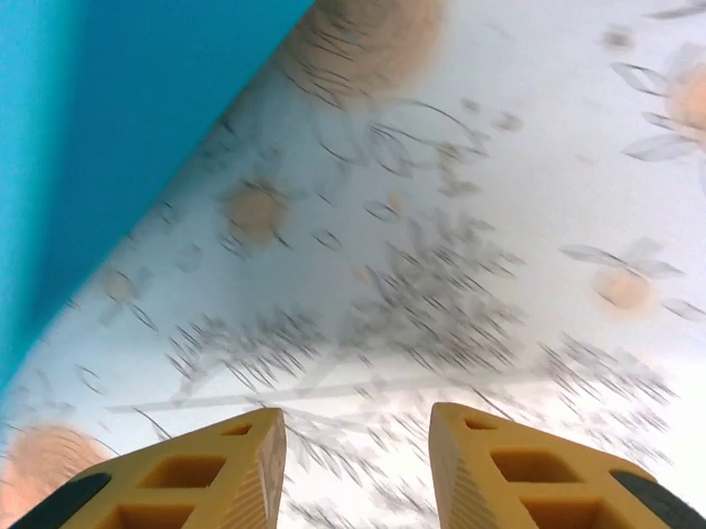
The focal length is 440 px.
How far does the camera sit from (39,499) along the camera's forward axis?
15.1 cm

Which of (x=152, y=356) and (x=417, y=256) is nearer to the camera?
(x=417, y=256)

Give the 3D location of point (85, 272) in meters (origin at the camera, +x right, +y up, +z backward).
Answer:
(-0.078, -0.002, -0.128)

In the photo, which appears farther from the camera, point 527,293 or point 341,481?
point 341,481

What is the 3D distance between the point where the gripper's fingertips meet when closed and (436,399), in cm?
2.9

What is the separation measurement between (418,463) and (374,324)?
0.135 ft

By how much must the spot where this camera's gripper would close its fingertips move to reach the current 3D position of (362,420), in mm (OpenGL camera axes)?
(2, -8, -26)

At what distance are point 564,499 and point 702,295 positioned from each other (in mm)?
68

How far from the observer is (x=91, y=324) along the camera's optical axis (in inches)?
5.17

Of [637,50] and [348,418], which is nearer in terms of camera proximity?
[637,50]

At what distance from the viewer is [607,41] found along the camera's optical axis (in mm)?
90

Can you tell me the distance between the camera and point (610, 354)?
0.10m

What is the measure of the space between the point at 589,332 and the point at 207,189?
0.334 ft

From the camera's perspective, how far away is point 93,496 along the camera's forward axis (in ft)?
0.19

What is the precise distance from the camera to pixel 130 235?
122mm

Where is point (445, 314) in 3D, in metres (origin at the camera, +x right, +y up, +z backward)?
(0.024, -0.012, -0.109)

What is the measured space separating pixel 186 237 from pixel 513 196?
8.5cm

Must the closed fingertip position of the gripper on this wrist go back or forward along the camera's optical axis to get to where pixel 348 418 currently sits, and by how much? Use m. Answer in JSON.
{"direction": "forward", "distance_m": 0.027}

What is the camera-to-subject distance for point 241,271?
0.386 feet

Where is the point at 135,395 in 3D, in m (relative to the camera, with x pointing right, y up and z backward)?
(-0.066, -0.040, -0.133)

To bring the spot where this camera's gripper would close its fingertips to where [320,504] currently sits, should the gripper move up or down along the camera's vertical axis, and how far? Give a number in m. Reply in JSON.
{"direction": "down", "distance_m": 0.036}

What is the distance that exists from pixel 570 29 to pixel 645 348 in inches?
2.91

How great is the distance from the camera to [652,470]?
0.347 feet

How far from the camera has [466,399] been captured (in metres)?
0.11

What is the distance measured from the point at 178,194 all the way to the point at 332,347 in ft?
0.19
